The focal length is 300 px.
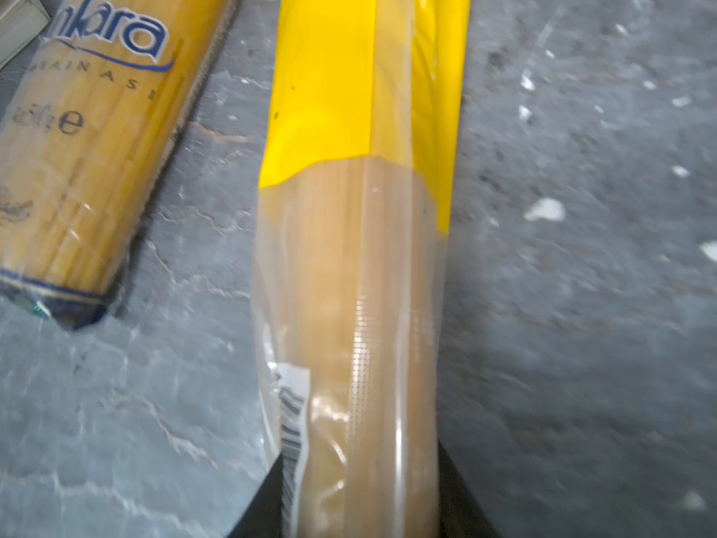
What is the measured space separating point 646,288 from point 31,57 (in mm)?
331

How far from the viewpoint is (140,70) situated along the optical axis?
0.128m

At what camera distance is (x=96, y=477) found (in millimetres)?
124

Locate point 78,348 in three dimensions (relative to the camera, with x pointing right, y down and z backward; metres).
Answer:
(-0.125, 0.033, -0.138)

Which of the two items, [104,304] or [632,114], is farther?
[104,304]

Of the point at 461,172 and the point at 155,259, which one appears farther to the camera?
the point at 155,259

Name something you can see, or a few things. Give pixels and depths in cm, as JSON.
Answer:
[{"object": "yellow bag", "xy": [354, 117], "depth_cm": 8.3}, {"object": "table", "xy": [606, 303], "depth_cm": 9.9}]

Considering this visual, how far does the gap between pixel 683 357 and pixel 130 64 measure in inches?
8.90

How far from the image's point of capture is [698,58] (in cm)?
10.8

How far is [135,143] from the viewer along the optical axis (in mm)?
129

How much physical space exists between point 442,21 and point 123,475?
21.4cm

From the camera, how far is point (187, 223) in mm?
139

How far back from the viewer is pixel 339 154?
0.081 meters

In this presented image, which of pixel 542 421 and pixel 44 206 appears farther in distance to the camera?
pixel 44 206

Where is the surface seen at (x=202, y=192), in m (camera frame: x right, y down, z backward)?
(-0.072, -0.033, -0.141)

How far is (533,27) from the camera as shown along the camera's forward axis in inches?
4.88

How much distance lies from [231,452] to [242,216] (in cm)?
8.8

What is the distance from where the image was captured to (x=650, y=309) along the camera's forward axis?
96 mm
